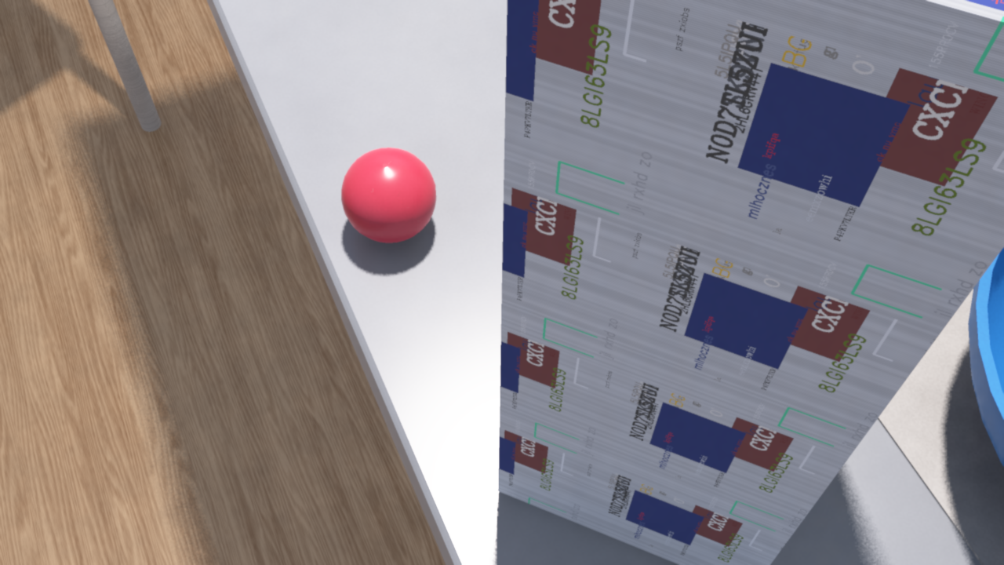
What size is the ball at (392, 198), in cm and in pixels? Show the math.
Actual size: about 3.0 cm
Edges: (355, 161), (422, 228)
Apparent size = sqrt((422 - 355)^2 + (228 - 161)^2) = 95 px
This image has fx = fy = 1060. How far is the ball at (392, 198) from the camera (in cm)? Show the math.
Distance = focal length * actual size / apparent size = 1060 * 3.0 / 95 = 33.5 cm
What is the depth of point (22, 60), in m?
1.579
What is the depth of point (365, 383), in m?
1.302
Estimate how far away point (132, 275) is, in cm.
138.1
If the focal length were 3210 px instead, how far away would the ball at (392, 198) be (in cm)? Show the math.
Distance = focal length * actual size / apparent size = 3210 * 3.0 / 95 = 101.4 cm
